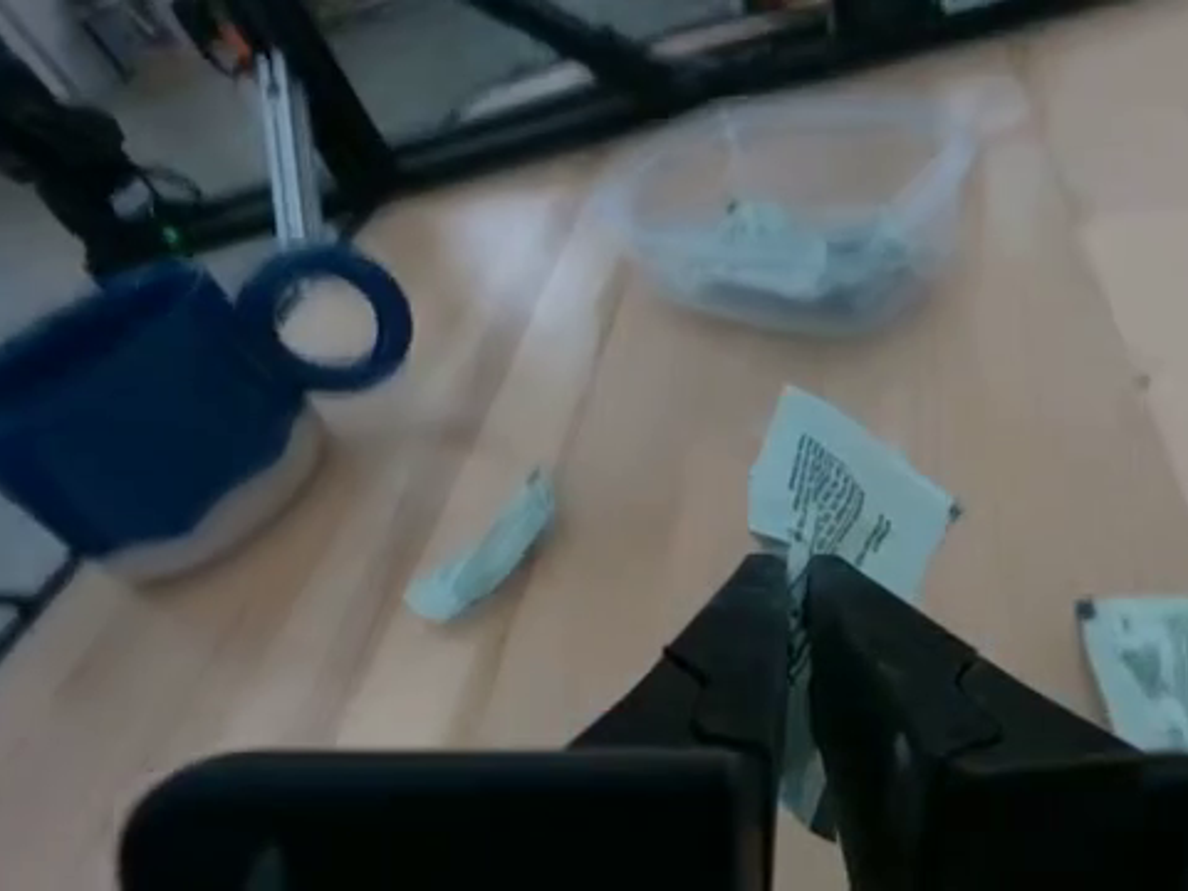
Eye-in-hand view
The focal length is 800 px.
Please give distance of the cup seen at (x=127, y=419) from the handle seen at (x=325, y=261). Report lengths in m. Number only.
0.090
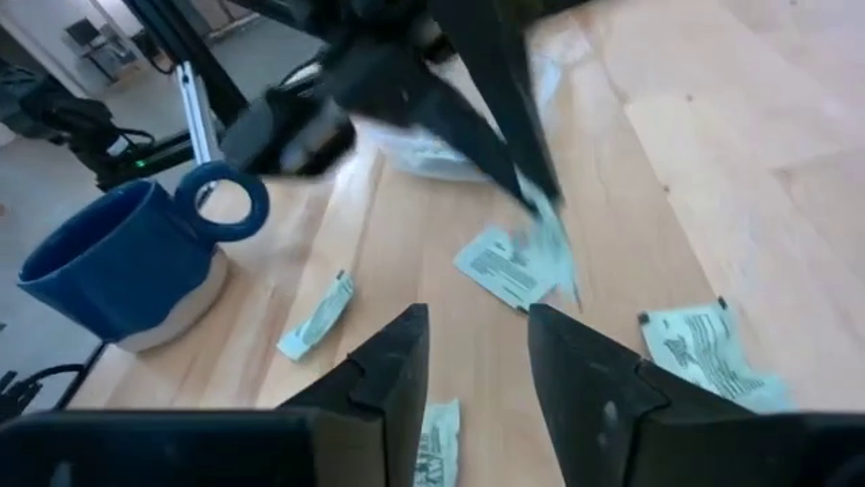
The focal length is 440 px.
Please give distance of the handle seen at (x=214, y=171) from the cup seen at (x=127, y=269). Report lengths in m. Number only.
0.087
